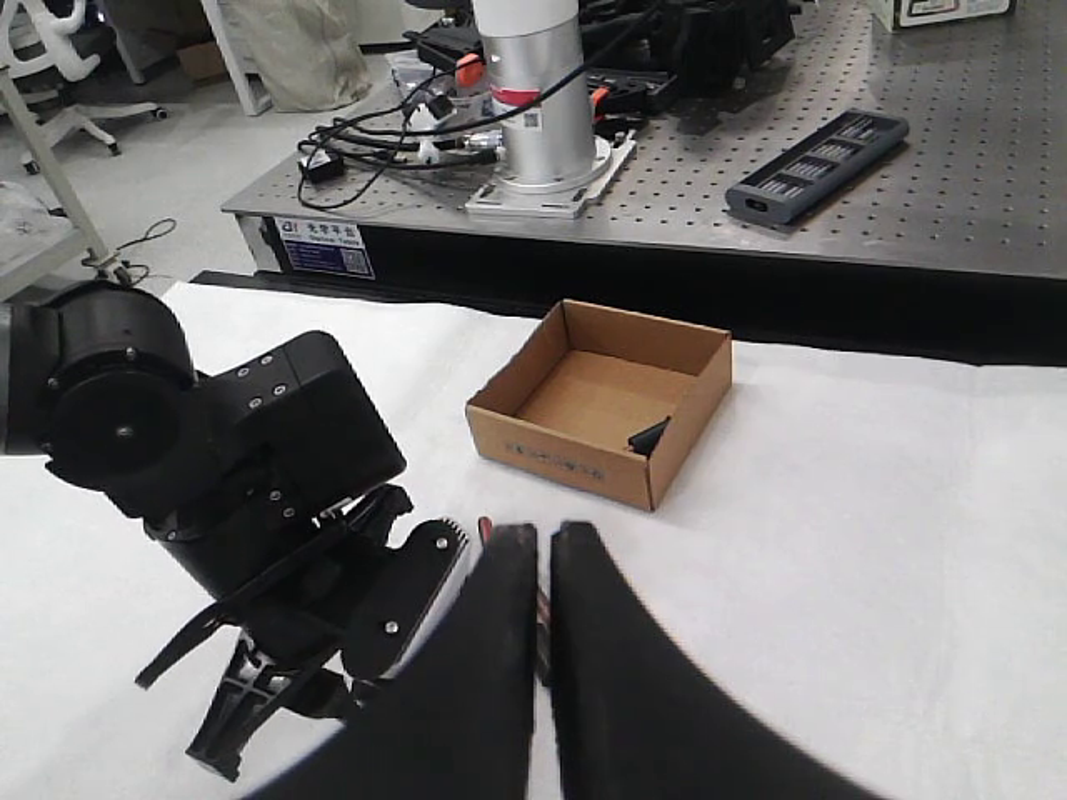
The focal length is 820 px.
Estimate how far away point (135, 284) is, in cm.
254.6
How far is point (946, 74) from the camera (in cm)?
85.9
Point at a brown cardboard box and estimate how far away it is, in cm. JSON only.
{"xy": [567, 440], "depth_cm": 54.5}
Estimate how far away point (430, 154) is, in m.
0.884
